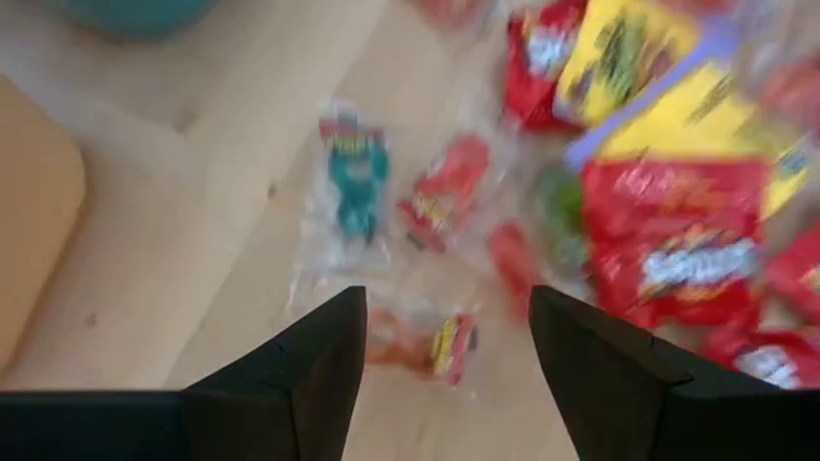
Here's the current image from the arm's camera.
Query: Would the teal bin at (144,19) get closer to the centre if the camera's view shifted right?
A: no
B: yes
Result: A
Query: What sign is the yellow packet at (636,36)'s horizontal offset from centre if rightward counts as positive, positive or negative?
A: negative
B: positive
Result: B
